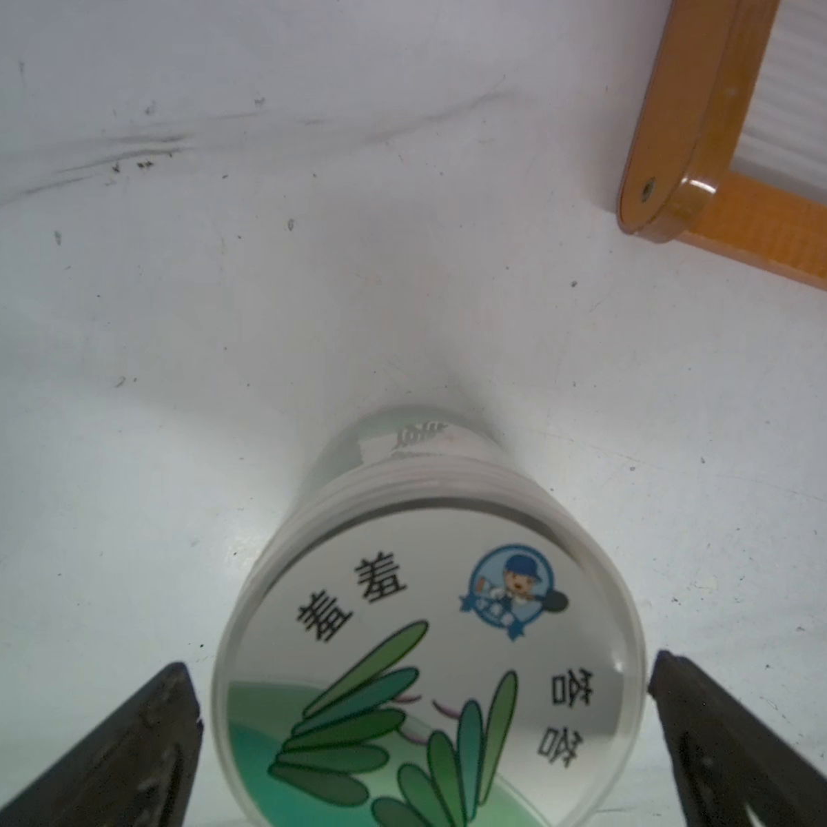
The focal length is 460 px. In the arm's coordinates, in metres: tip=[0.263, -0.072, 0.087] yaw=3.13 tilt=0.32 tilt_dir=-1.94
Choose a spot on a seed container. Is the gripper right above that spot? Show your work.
Seed container: at (430, 637)
Spot straight below the gripper: (416, 678)
Error right in the image ≈ 0.002 m
Error up in the image ≈ 0.015 m
Image right, in the arm's axes = (cos(yaw), sin(yaw)) = (cos(3.13), sin(3.13)) = (-1.000, 0.012)
Image up, in the arm's axes = (-sin(yaw), cos(yaw)) = (-0.012, -1.000)
Move = error right × image right + error up × image up = 0.002 × (-1.000, 0.012) + 0.015 × (-0.012, -1.000) = (-0.002, -0.015) m
New position = tip + move = (0.263, -0.072) + (-0.002, -0.015) = (0.261, -0.087) m
Distance to move = √((-0.002)² + (-0.015)²) = 0.015 m
Lined up (within 0.02 m)? 0.015 < 0.02, so yes
